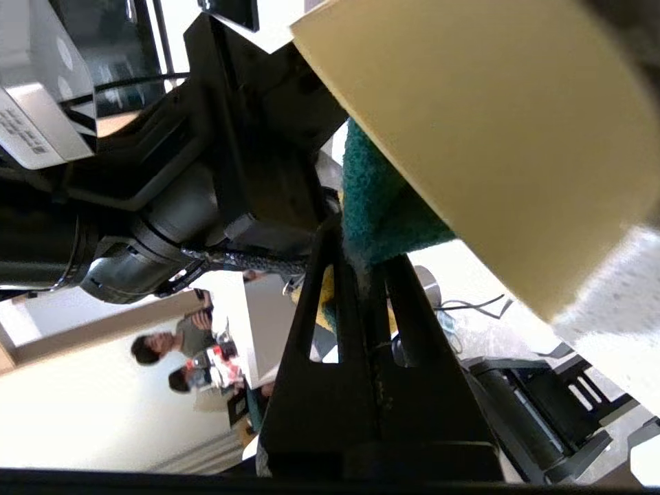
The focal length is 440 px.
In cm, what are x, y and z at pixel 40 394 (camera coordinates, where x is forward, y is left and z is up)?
(334.4, 226.5, -114.7)

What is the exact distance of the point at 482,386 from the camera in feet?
1.763

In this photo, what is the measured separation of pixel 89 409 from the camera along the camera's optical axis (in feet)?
11.810

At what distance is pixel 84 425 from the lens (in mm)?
3636

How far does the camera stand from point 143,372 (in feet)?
12.192

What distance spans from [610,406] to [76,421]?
3.988 metres

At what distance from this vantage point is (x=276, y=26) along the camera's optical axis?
543mm

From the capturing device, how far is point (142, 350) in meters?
3.517

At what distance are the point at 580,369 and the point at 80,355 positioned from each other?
356.1 centimetres

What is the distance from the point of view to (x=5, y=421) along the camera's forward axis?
10.821ft

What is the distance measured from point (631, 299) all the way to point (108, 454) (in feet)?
15.066

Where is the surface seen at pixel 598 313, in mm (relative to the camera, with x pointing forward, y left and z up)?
(261, -156, -38)

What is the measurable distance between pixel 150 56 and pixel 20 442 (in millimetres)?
3644

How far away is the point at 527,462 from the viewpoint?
465 mm

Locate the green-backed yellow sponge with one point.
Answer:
[380,206]

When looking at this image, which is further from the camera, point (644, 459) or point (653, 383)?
point (644, 459)
